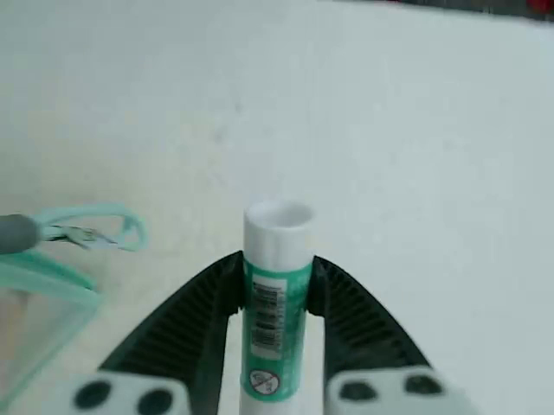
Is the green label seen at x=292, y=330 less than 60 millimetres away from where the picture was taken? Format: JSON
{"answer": false}
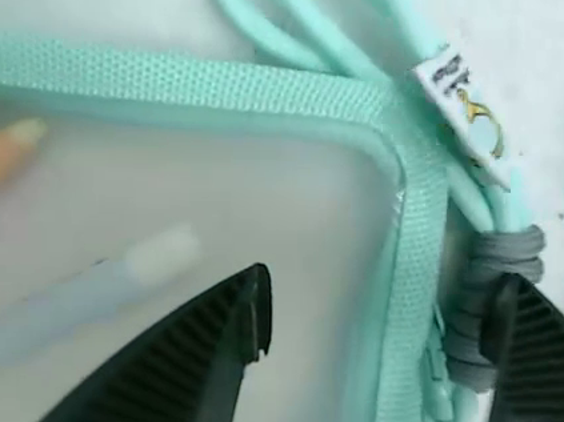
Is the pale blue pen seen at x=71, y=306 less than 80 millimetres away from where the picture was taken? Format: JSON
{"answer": false}
